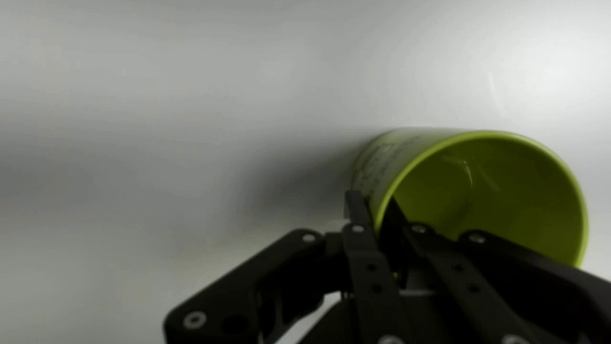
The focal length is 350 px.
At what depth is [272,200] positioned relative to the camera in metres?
0.232

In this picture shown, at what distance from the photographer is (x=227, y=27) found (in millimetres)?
212

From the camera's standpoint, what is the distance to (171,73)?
0.217 metres

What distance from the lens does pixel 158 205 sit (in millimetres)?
234

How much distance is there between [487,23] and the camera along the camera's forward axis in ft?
0.689

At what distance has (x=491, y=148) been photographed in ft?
0.586

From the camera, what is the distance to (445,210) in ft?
0.732

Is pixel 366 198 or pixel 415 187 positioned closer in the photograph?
pixel 366 198

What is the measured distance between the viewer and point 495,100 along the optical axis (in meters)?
0.218

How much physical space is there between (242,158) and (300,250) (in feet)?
0.412

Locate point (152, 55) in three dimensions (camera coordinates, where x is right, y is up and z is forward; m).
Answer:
(-0.095, 0.072, 0.215)

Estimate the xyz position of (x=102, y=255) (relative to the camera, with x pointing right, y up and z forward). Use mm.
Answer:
(-141, -57, 241)

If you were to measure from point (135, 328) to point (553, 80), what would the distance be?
324mm

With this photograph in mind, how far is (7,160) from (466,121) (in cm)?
29.7

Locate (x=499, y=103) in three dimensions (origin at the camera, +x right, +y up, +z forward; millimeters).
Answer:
(120, 44, 219)

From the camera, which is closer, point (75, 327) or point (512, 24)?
point (512, 24)

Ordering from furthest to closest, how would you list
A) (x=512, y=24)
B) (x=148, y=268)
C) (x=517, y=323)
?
(x=148, y=268) > (x=512, y=24) > (x=517, y=323)

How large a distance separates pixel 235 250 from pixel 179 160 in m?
0.071

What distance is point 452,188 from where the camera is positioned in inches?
8.65

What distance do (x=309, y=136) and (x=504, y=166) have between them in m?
0.111

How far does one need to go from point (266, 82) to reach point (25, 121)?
157 millimetres

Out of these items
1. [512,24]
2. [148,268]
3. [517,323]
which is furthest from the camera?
[148,268]

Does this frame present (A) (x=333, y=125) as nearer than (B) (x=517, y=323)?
No
